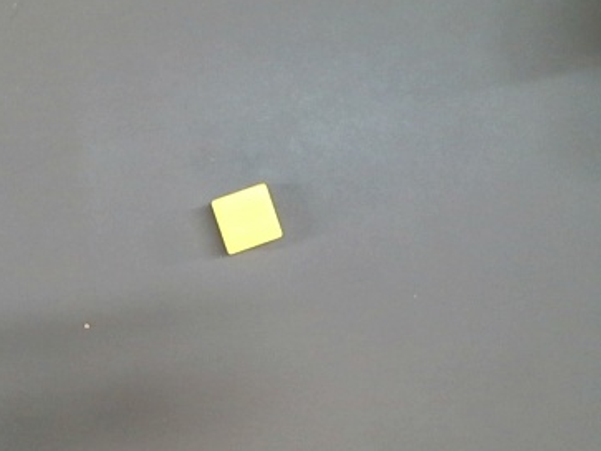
To fit around the yellow block, the fingers should spread 0.05 m.
The yellow block appears at a camera distance of 0.55 m.
